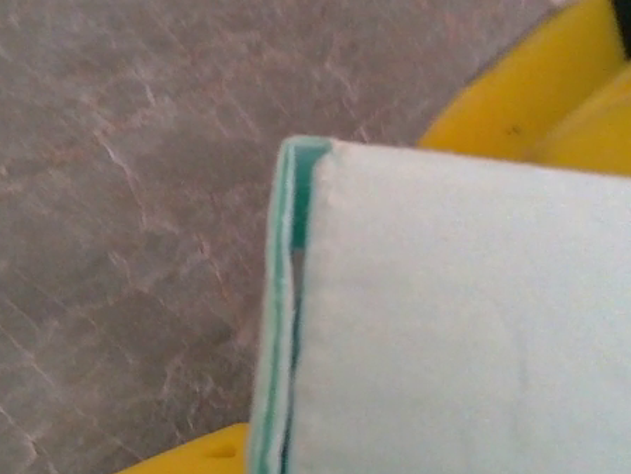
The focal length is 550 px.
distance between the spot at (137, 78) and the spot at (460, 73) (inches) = 9.3
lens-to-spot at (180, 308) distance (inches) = 7.5
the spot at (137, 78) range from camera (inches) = 9.0
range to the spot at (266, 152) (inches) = 9.8
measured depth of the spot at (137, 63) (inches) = 9.2
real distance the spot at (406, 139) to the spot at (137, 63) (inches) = 6.0
